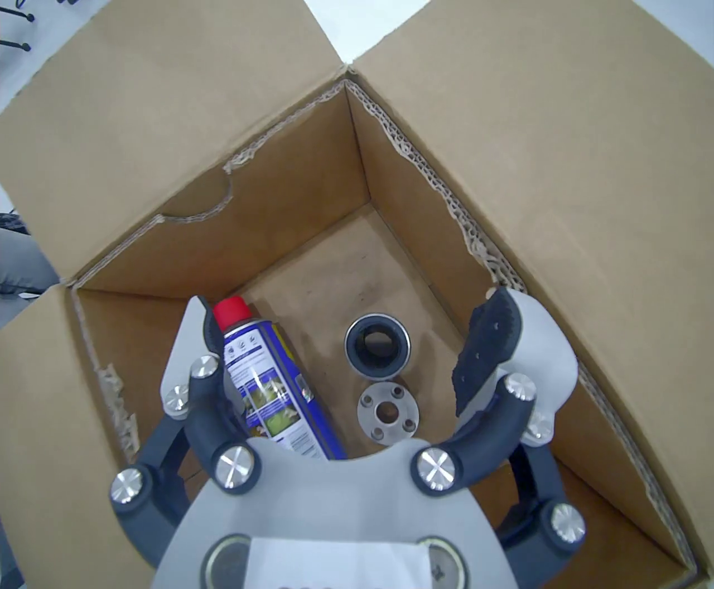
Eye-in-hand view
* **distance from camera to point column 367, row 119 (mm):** 151
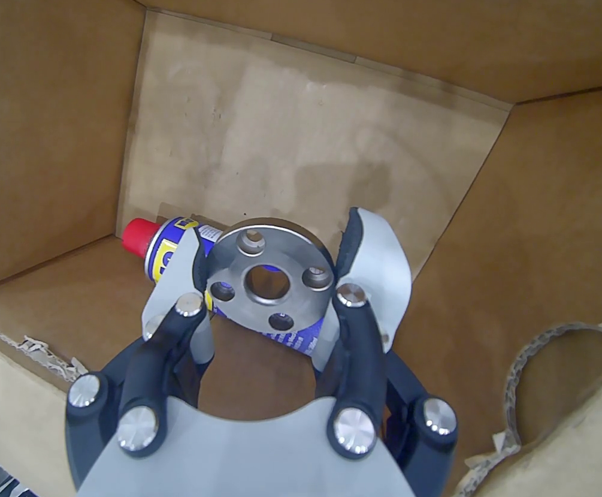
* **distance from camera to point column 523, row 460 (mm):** 104
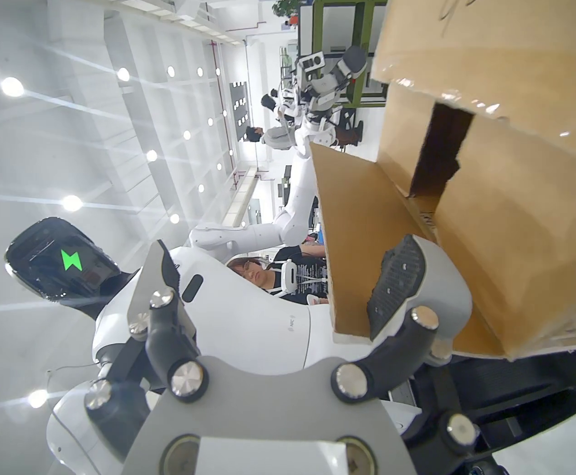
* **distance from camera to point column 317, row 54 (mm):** 478
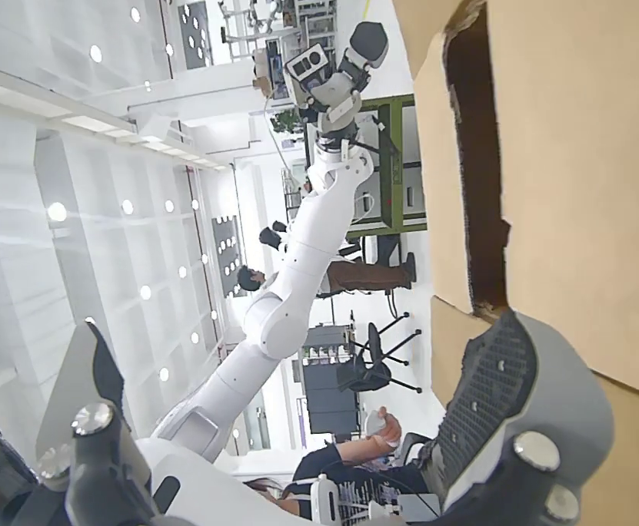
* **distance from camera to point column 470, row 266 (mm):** 314
